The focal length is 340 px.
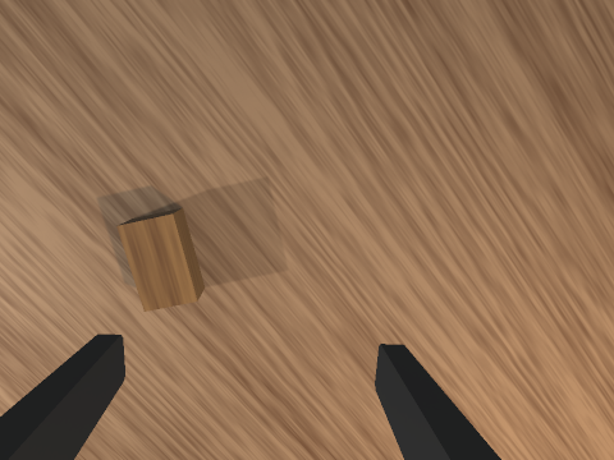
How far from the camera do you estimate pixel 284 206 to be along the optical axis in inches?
12.14

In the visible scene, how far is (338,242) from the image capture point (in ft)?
1.05

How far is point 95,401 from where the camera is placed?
0.07 m

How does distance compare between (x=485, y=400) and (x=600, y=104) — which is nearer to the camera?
(x=600, y=104)

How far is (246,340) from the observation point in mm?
335

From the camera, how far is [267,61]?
0.918 feet

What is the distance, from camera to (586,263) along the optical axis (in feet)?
1.14

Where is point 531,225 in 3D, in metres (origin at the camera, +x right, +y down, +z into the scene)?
(0.198, -0.004, 0.334)

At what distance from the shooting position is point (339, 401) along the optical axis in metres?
0.36

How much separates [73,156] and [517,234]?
15.91 inches

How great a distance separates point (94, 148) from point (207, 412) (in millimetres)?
285

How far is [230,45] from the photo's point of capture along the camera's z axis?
0.899 feet

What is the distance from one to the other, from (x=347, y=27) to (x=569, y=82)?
188mm

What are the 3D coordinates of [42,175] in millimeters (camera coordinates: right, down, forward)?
(-238, -49, 281)

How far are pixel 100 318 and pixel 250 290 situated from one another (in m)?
0.15

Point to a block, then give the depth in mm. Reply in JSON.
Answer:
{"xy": [161, 260], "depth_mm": 277}
